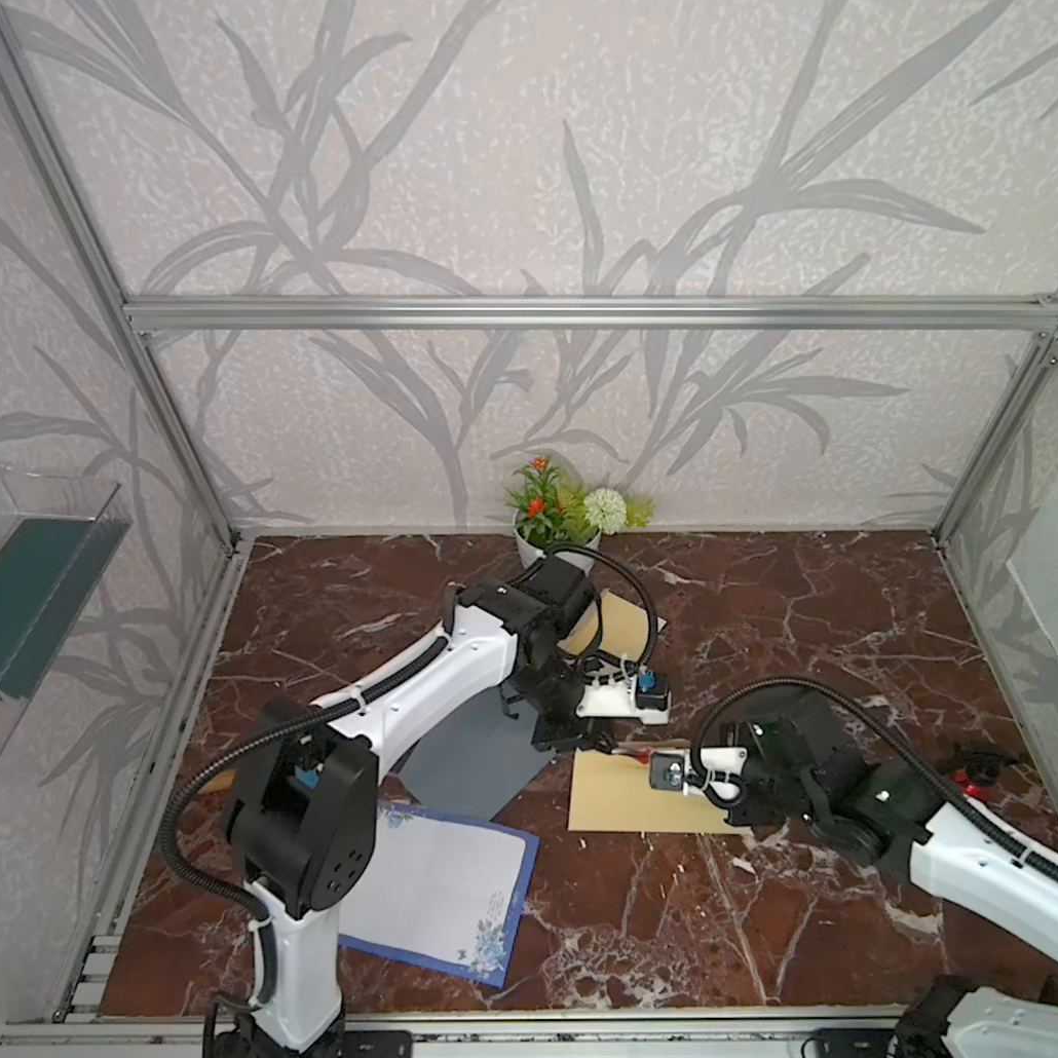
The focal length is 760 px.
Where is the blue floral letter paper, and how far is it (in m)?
(448, 894), 0.859 m
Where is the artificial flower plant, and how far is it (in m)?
(545, 503), 1.044 m
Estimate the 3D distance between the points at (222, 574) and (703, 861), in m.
0.870
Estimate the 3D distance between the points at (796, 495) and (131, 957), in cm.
109.6
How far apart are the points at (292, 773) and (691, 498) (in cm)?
84.2
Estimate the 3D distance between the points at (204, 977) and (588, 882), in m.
0.427
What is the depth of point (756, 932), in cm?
83.9
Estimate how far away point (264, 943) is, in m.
0.553
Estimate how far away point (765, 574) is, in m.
1.178
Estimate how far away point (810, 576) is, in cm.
117.6
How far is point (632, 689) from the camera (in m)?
0.737
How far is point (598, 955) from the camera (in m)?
0.824
